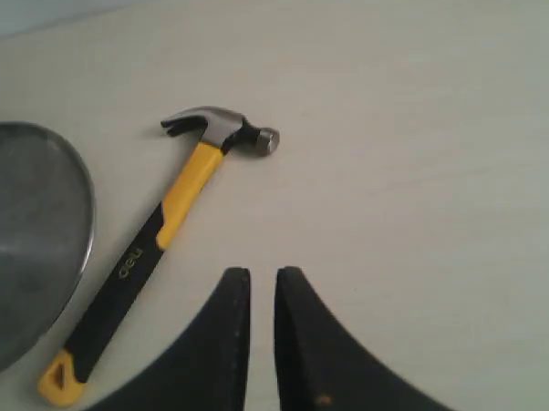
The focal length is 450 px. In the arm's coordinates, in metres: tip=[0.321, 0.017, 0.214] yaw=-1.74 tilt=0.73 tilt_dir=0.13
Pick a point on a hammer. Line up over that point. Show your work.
Hammer: pixel (167, 226)
Spot straight below the gripper: (332, 323)
Error right in the picture ~ -0.132 m
Error up in the picture ~ 0.075 m
Picture right, in the arm's axes = (cos(yaw), sin(yaw)) = (cos(-1.74), sin(-1.74)) = (-0.168, -0.986)
Picture up, in the arm's axes = (-sin(yaw), cos(yaw)) = (0.986, -0.168)
Move = error right * picture right + error up * picture up = -0.132 * (-0.168, -0.986) + 0.075 * (0.986, -0.168) = (0.096, 0.118) m
New position = tip + move = (0.321, 0.017) + (0.096, 0.118) = (0.417, 0.135) m
Length of the move = sqrt(0.096**2 + 0.118**2) = 0.152 m
Lined up before moving (within 0.02 m)? 0.152 >= 0.02, so no
